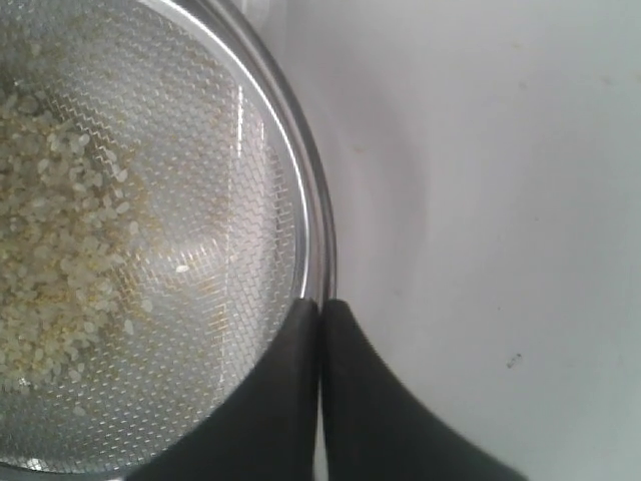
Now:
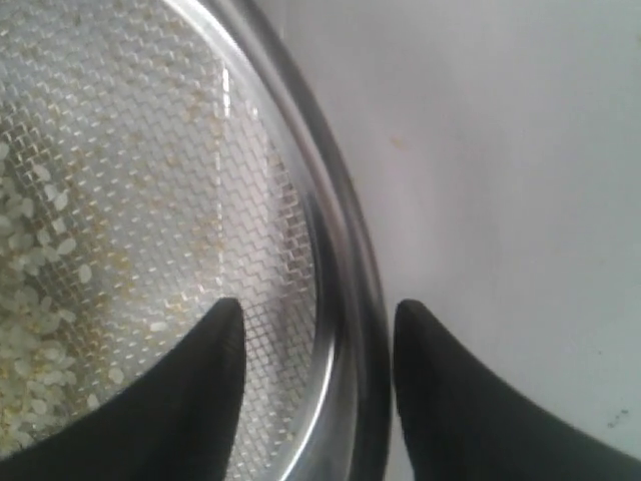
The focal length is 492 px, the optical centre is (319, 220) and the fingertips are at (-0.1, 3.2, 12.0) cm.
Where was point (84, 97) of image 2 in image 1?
[146, 106]
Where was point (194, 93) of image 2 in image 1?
[220, 107]
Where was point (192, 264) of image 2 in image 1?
[209, 224]
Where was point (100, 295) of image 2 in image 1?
[141, 245]
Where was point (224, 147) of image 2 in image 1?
[238, 143]
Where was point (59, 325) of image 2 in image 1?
[110, 265]
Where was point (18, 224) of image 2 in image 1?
[90, 191]
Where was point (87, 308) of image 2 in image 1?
[131, 254]
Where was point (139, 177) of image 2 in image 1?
[178, 162]
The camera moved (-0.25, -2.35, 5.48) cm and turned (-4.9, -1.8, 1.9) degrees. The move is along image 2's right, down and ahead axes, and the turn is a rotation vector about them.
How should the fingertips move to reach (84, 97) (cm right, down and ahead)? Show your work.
Same point in image 1: (146, 106)
Lens distortion: small
Without the rotation = (146, 106) rotated by (4.9, 1.8, -1.9) degrees = (155, 68)
Disparity in x = 155 − 84 = 71 px
Pixels from centre = 155 − 319 = -164 px
Depth = (focal length × move right − pixels from centre × move ahead) ÷ disparity = (492 × (-0.25) − (-164) × 5.48) ÷ 71 = (-123 − (-898.72)) ÷ 71 = 775.72 ÷ 71 = 10.9 cm
Right of the camera = (x − centre x) × depth ÷ focal length = (84 − 319) × 10.9 ÷ 492 = -5.2 cm
Down from the camera = (y − centre y) × depth ÷ focal length = (97 − 220) × 10.9 ÷ 492 = -2.7 cm
Offset = (right, down, depth) − fingertips = (-5.2, -2.7, 10.9) − (-0.1, 3.2, 12.0) = (-5.1, -5.9, -1.1) cm
Between the fingers? no
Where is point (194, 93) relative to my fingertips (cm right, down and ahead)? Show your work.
Same point in image 1: (220, 107)
Lens distortion: small
Without the rotation = (220, 107) rotated by (4.9, 1.8, -1.9) degrees = (229, 66)
Disparity in x = 229 − 194 = 35 px
Pixels from centre = 229 − 319 = -90 px
Depth = (focal length × move right − pixels from centre × move ahead) ÷ disparity = (492 × (-0.25) − (-90) × 5.48) ÷ 35 = (-123 − (-493.2)) ÷ 35 = 370.2 ÷ 35 = 10.6 cm
Right of the camera = (x − centre x) × depth ÷ focal length = (194 − 319) × 10.6 ÷ 492 = -2.7 cm
Down from the camera = (y − centre y) × depth ÷ focal length = (93 − 220) × 10.6 ÷ 492 = -2.7 cm
Offset = (right, down, depth) − fingertips = (-2.7, -2.7, 10.6) − (-0.1, 3.2, 12.0) = (-2.6, -5.9, -1.4) cm
Between the fingers? no
